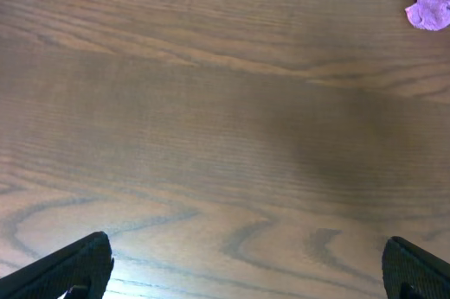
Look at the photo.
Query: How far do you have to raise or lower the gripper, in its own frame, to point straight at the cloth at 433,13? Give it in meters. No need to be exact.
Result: 0.09 meters up.
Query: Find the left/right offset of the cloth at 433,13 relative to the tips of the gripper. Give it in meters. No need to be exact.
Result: 0.26 meters to the right.
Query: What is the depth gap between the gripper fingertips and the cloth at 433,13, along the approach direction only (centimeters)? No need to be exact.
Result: 35 centimeters.
